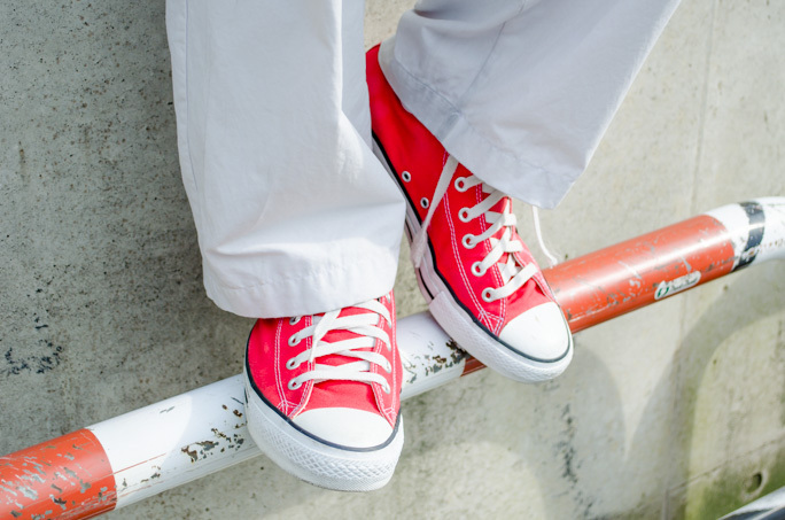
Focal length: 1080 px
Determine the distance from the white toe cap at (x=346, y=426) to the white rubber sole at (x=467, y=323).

119 mm.

